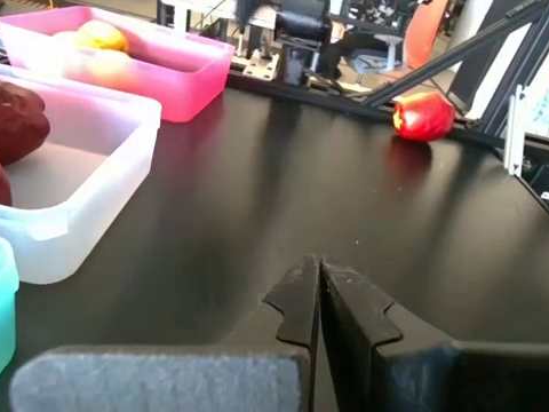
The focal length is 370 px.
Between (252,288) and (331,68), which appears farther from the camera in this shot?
(331,68)

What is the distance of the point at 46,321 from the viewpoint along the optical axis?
0.225m

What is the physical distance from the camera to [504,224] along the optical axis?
1.397ft

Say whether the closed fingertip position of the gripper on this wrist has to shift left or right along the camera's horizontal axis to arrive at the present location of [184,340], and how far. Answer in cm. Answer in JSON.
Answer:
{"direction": "left", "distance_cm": 7.0}

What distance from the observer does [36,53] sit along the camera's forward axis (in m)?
0.457

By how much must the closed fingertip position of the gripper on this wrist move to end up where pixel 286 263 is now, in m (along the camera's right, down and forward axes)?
(-0.004, 0.027, 0.195)

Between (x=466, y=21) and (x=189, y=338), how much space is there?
18.041 ft

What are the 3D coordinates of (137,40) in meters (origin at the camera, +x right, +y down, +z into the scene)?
(-0.222, -0.269, 0.610)

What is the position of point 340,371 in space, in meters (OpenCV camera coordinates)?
(0.014, 0.036, 0.079)

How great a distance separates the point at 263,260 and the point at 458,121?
0.544 meters

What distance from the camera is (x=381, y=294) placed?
77mm

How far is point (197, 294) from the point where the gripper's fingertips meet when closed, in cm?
17.2

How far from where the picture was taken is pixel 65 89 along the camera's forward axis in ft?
1.155

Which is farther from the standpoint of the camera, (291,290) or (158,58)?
(158,58)

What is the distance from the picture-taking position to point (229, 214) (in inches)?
13.44

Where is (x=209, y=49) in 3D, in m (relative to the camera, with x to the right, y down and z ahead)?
(-0.105, -0.254, 0.607)

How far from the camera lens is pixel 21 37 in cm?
44.8

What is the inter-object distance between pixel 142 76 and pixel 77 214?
0.908 ft

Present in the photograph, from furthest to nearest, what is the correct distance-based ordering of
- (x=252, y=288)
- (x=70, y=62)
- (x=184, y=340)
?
(x=70, y=62), (x=252, y=288), (x=184, y=340)

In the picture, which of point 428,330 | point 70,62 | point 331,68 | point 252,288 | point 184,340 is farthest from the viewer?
point 331,68

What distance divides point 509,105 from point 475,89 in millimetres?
3396

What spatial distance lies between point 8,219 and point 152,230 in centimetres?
10.9

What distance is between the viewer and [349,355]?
0.073 metres

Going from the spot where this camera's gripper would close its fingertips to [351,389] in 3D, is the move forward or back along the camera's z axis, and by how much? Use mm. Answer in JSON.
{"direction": "back", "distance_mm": 38}

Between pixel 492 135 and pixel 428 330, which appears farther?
pixel 492 135

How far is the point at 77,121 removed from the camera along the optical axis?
0.364 metres

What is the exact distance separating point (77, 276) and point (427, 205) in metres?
0.359
